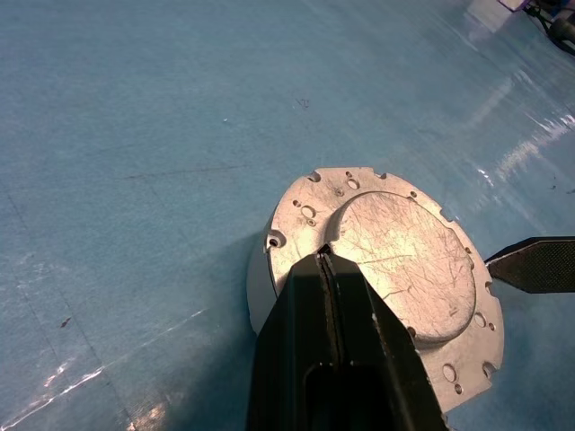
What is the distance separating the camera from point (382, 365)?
0.200 feet

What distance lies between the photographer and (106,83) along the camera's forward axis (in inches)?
6.65

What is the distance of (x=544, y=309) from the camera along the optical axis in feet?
0.691

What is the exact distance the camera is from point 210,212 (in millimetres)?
152

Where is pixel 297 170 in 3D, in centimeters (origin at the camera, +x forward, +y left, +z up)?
(19.2, -0.5, 2.7)

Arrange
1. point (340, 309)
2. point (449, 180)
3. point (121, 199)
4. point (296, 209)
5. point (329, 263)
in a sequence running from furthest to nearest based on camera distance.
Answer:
point (449, 180) → point (121, 199) → point (296, 209) → point (329, 263) → point (340, 309)

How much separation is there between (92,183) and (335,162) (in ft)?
0.425

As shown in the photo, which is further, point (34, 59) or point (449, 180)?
point (449, 180)

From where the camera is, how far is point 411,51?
365 mm

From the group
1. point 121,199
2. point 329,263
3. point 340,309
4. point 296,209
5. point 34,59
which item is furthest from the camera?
point 34,59

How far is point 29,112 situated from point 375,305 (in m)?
0.155

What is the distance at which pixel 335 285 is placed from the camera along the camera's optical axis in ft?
0.262

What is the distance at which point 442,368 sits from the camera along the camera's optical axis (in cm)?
10.3

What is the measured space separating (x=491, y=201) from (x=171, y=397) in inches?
9.88

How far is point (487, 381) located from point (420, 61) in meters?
0.339

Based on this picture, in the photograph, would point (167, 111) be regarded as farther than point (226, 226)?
Yes

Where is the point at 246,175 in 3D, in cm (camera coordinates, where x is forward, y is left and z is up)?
(17.3, 2.0, 2.1)

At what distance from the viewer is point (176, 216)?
14.4cm

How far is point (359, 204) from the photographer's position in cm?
11.9

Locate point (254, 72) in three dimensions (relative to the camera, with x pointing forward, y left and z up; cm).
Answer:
(22.6, 2.1, 9.5)

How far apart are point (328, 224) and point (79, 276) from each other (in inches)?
3.31

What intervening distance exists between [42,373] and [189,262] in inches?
2.18

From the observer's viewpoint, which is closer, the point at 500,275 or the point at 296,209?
the point at 296,209
